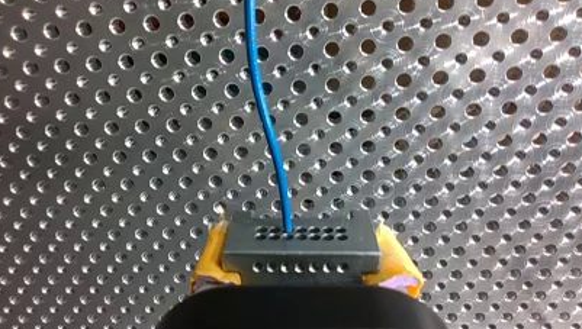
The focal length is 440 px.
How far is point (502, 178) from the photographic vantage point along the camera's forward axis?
0.272m

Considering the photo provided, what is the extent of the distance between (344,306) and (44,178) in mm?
283

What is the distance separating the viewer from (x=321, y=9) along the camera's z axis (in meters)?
0.239

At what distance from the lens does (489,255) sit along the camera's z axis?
0.297 metres

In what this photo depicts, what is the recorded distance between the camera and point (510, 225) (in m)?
0.286

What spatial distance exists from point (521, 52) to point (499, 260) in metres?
0.144

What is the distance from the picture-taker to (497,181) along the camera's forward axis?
0.898 ft

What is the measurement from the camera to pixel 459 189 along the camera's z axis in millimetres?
278

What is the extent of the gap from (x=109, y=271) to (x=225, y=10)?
0.697 feet

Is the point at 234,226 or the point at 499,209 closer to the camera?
the point at 234,226

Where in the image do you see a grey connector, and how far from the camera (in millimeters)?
[302, 245], 115 millimeters

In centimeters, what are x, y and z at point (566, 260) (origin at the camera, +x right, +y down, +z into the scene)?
(18.8, 6.5, 29.6)

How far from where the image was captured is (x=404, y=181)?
279mm

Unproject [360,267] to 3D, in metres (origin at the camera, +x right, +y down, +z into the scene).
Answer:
(0.018, 0.027, 0.113)

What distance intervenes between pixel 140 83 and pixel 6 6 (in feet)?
0.273

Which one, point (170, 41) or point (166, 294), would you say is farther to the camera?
point (166, 294)

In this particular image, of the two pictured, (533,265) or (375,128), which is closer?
(375,128)

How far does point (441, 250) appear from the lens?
0.298m
